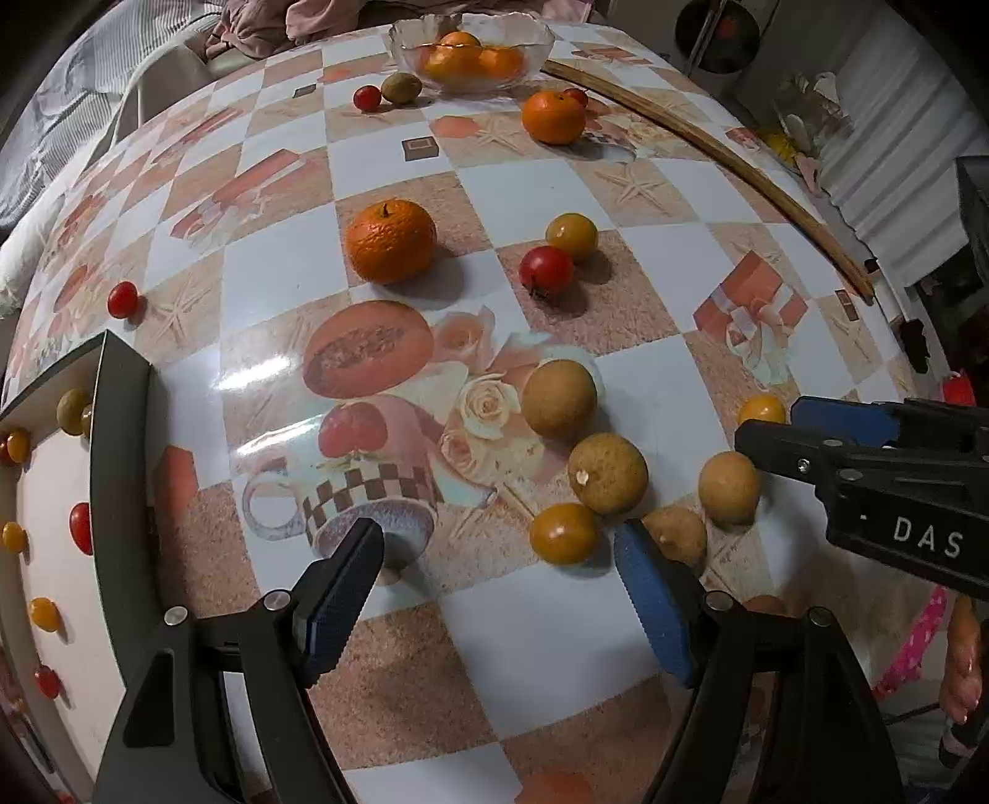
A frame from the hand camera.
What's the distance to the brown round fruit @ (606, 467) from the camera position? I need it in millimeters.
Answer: Looks like 113 mm.
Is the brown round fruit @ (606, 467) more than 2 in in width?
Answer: No.
